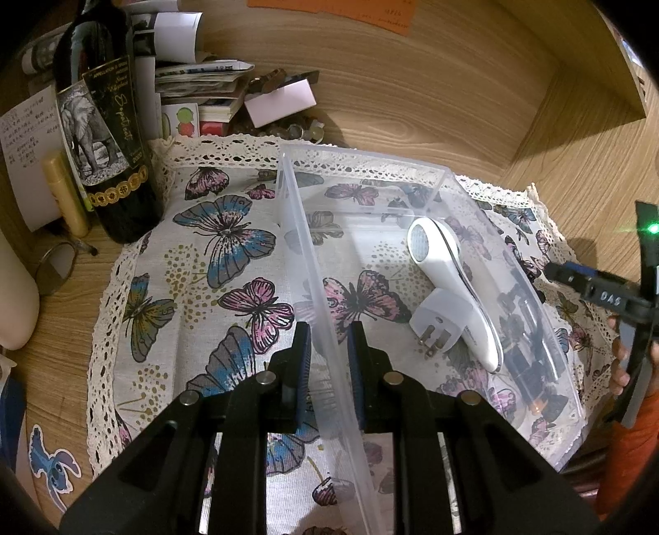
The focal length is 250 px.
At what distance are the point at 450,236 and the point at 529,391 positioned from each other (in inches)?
6.31

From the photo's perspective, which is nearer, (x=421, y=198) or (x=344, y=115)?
(x=421, y=198)

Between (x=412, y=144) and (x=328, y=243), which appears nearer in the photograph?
(x=328, y=243)

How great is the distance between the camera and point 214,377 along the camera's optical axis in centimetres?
12.9

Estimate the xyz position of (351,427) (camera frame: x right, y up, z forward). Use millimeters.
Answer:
(8, -57, 76)

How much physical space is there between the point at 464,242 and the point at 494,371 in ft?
0.373

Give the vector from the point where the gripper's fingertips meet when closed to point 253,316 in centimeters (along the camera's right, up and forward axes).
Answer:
(-5.0, 0.1, 3.0)

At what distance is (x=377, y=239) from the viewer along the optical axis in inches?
9.18

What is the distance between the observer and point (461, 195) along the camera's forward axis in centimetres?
19.6

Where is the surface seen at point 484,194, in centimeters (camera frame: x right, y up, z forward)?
(25.4, 11.6, 34.7)

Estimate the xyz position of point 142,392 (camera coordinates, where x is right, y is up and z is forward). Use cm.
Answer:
(-11.3, -7.7, 10.8)

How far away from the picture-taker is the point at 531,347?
0.489 ft

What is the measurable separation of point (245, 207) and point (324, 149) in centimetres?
9.3

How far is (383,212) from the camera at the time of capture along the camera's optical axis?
0.241 metres

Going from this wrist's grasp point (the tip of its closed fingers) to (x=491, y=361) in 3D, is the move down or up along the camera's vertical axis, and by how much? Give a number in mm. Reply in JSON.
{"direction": "down", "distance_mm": 37}

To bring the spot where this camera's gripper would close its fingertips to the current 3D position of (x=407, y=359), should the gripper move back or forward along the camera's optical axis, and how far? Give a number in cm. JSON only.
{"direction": "forward", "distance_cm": 3.4}

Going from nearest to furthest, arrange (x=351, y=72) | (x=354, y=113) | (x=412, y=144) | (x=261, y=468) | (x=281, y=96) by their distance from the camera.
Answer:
(x=261, y=468)
(x=281, y=96)
(x=351, y=72)
(x=354, y=113)
(x=412, y=144)

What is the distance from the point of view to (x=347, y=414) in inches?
3.07

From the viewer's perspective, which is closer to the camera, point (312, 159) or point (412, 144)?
point (312, 159)

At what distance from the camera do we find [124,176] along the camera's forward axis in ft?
0.454

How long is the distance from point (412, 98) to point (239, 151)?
0.258 meters

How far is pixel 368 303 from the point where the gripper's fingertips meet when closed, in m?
0.064

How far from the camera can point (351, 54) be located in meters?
0.237

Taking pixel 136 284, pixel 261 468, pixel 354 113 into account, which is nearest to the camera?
pixel 261 468

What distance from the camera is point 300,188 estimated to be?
194 millimetres

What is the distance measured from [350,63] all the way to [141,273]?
1.083 ft

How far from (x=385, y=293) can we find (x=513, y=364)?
0.448 feet
